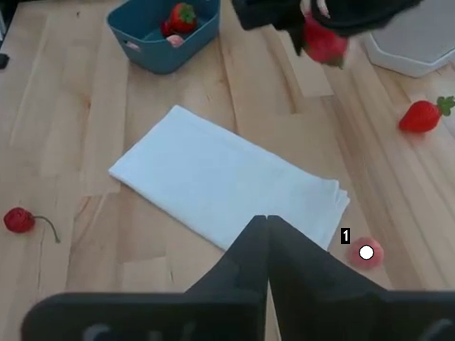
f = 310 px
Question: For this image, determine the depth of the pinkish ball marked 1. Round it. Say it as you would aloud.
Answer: twenty-eight centimetres

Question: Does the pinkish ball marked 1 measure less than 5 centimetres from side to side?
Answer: yes

